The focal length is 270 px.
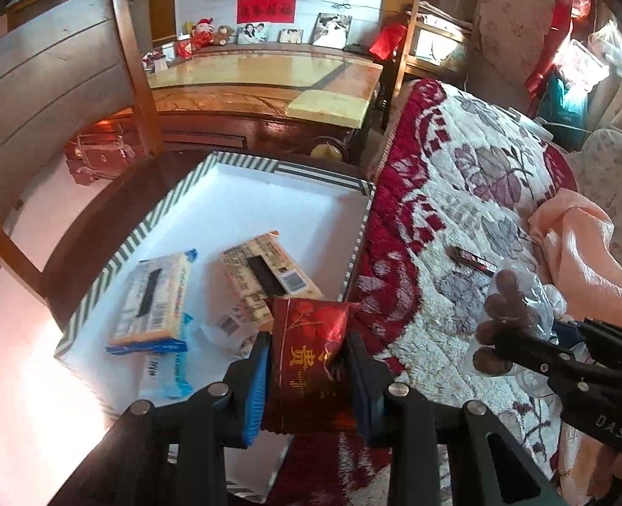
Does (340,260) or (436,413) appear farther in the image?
(340,260)

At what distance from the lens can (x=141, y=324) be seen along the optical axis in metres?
0.165

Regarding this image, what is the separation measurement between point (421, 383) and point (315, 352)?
6.50 inches

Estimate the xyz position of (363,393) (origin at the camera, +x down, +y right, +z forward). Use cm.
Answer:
(4.5, 1.7, 7.5)

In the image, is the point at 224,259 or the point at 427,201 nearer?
the point at 224,259

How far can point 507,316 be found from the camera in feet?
0.411

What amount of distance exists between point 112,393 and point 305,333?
0.662ft

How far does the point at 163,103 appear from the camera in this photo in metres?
0.562

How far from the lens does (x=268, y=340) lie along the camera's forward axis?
4.18 inches

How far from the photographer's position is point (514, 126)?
18.64 inches

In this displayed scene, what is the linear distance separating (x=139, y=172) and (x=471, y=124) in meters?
0.647

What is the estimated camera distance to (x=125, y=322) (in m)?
0.168

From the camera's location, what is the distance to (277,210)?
12.28 inches

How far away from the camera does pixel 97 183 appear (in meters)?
0.950

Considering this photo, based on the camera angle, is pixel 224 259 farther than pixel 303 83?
No

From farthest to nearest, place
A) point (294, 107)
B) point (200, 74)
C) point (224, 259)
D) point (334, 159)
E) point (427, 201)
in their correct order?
point (200, 74) → point (334, 159) → point (294, 107) → point (427, 201) → point (224, 259)

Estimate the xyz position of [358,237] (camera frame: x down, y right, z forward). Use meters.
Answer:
(-0.014, 0.044, 0.242)

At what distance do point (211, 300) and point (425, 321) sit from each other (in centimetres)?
20.9

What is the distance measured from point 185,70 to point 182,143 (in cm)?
48.6

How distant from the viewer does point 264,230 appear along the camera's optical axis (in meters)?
0.291

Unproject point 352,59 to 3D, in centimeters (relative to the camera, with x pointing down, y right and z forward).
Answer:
(-93.4, 20.0, 102.1)

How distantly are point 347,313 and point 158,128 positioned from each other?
18.06 inches

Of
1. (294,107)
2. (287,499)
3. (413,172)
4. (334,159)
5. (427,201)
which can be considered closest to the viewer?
(287,499)
